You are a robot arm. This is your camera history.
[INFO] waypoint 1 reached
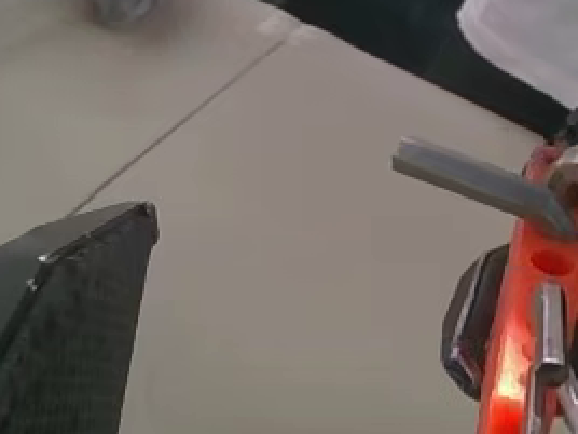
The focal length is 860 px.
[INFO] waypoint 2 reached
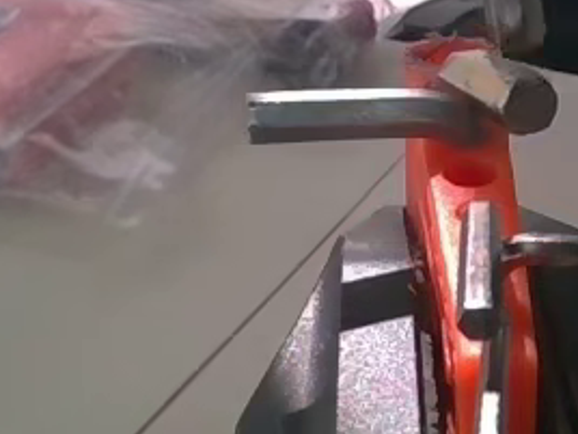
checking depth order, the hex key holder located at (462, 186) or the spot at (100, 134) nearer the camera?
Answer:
The hex key holder located at (462, 186).
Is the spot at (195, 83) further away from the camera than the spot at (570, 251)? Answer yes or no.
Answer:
Yes.
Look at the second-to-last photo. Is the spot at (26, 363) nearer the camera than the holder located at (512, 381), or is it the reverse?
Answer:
The spot at (26, 363).
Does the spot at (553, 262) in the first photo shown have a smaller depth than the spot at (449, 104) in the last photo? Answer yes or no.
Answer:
No.
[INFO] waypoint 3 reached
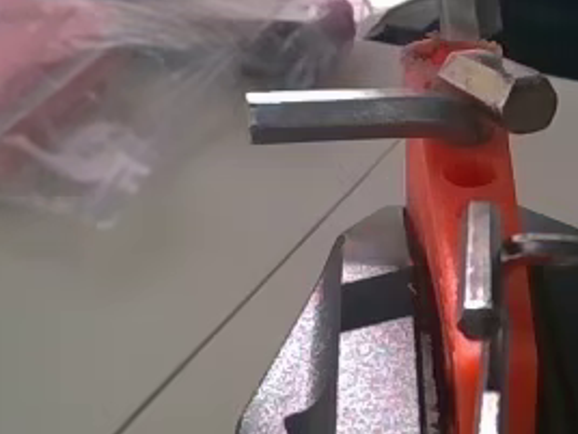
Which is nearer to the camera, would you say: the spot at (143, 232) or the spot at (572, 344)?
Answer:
The spot at (572, 344).
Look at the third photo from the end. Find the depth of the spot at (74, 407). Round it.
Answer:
Roughly 3 inches.
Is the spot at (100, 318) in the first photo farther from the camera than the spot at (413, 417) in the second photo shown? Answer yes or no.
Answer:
Yes.
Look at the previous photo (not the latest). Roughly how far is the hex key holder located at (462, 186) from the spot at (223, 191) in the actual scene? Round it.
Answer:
Roughly 16 inches.
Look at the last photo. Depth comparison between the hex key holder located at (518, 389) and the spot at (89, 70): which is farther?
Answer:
The spot at (89, 70).
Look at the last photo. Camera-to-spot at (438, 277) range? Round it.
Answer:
Roughly 3 inches.
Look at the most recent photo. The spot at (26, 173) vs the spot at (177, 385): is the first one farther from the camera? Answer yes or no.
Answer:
Yes.
